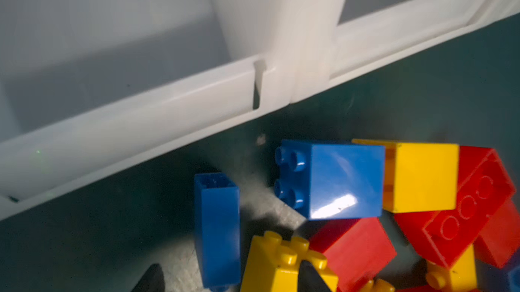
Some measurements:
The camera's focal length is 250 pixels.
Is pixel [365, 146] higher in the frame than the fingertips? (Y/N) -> Y
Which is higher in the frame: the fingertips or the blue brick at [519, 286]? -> The fingertips
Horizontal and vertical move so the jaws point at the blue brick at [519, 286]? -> Right 18.8 centimeters, down 7.6 centimeters
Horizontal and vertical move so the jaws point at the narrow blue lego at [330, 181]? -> Right 4.7 centimeters, up 1.1 centimeters
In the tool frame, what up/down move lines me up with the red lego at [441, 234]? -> Down 3.3 centimeters
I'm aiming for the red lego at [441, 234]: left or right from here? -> Right
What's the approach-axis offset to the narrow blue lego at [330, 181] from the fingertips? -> 3.0 centimeters
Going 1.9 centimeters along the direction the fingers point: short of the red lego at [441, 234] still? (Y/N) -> Y
